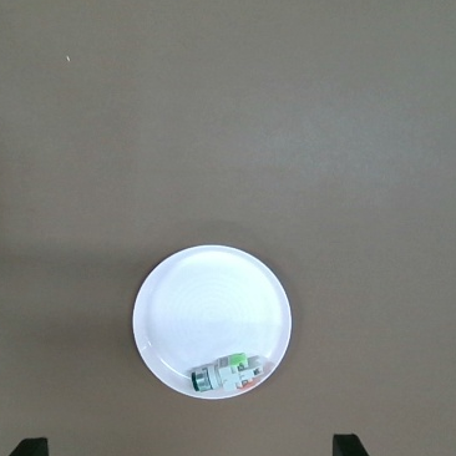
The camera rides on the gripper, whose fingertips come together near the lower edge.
From the fingertips, the distance to the white plate at [211, 304] comes to 41 centimetres.
